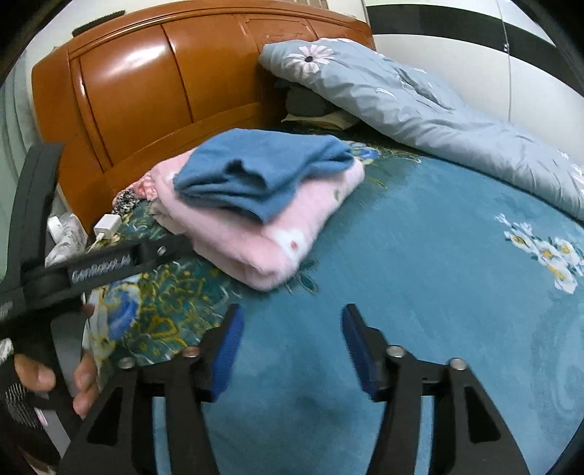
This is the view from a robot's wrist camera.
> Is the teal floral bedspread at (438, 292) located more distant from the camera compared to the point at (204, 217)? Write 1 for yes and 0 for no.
0
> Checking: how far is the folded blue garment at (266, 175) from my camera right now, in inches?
6.6 inches
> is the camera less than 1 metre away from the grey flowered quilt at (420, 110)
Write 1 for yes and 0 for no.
1
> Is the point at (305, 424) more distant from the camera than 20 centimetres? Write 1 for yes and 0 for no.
0
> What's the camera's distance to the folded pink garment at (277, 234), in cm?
19.3 centimetres
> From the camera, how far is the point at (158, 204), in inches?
12.4 inches
